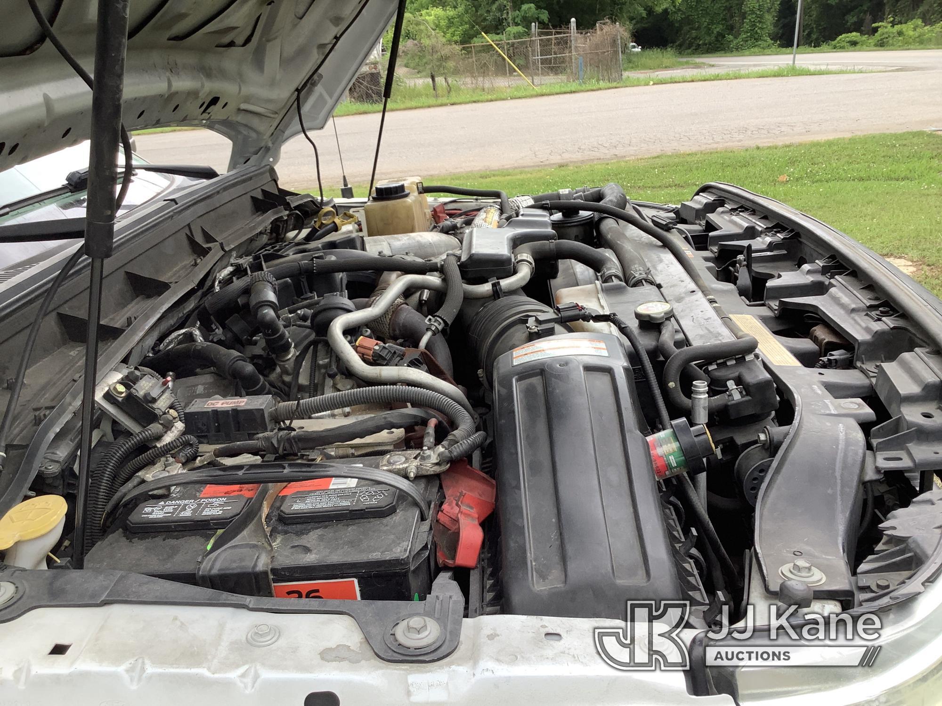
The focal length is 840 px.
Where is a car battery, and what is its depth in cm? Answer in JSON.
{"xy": [300, 536], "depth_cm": 78.7}
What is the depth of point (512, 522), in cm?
79.5
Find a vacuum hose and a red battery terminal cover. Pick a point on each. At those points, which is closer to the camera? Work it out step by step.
Vacuum hose: pixel (213, 360), depth: about 101.1 cm
Red battery terminal cover: pixel (462, 515), depth: about 84.9 cm
Depths: 84.9 < 101.1
Answer: red battery terminal cover
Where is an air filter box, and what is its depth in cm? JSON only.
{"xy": [575, 483], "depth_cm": 80.3}
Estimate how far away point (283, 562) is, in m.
0.76
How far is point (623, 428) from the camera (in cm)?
84.6
